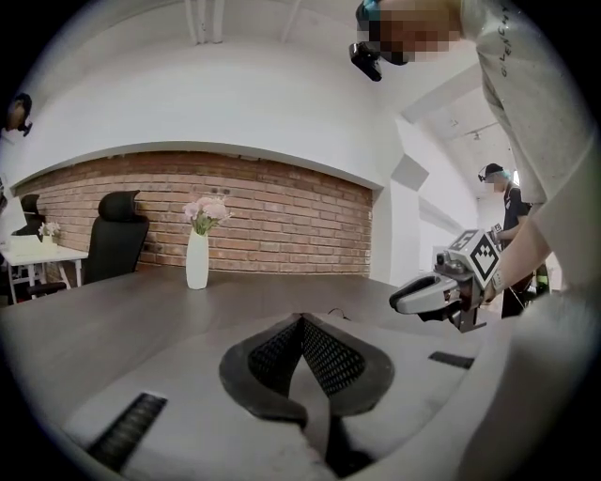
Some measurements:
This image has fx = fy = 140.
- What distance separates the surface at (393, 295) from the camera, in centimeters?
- The camera is 21.5 centimeters from the surface at (393, 295).
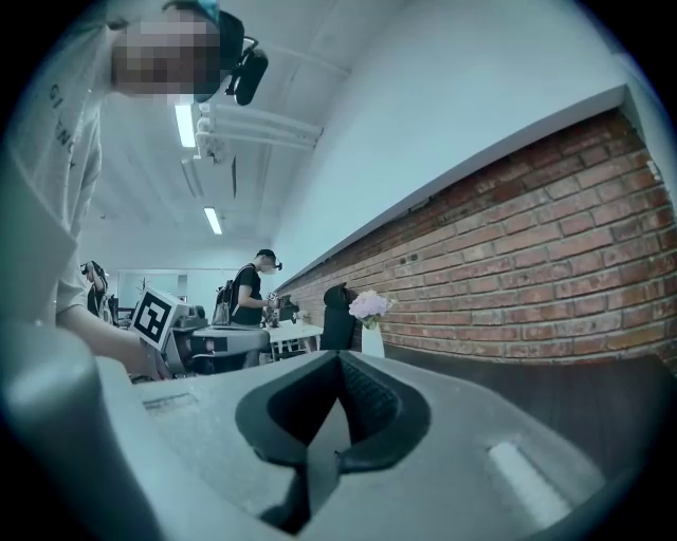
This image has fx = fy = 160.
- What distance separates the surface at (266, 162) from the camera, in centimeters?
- The camera is 211.7 centimeters from the surface at (266, 162).
